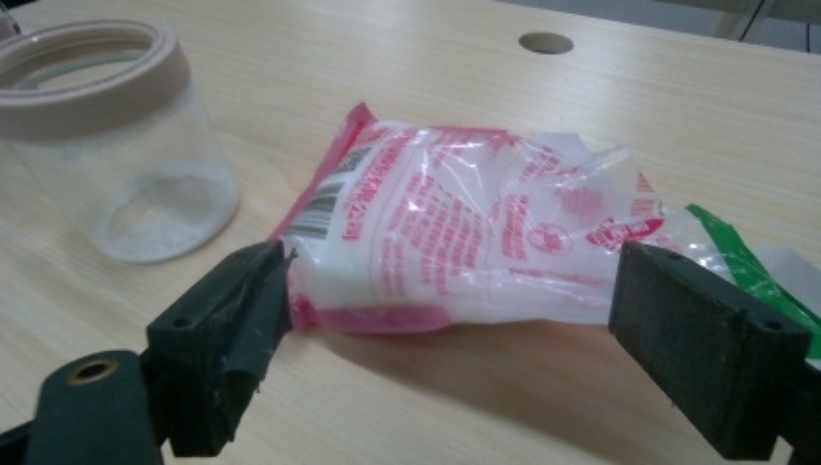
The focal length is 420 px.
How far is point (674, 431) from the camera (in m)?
0.157
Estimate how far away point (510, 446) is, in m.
0.154
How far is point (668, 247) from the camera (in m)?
0.162
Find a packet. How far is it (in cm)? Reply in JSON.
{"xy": [454, 225], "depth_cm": 16.3}
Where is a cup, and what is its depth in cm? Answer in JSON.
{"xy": [107, 130], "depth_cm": 16.1}
